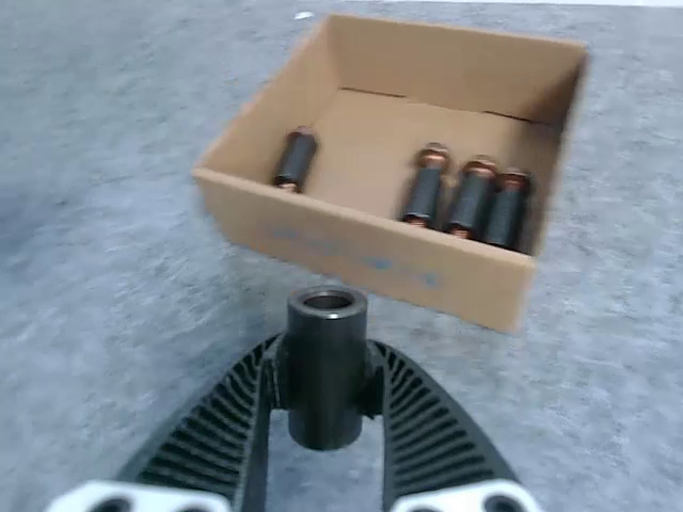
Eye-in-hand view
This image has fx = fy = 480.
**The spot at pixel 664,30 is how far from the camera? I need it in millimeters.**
346mm

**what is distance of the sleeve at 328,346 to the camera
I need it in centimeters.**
10.0cm

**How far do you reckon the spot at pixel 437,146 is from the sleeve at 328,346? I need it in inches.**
7.4in

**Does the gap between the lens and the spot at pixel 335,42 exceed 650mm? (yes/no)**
No

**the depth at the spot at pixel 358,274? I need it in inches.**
8.9in

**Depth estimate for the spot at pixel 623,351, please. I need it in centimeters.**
20.2cm

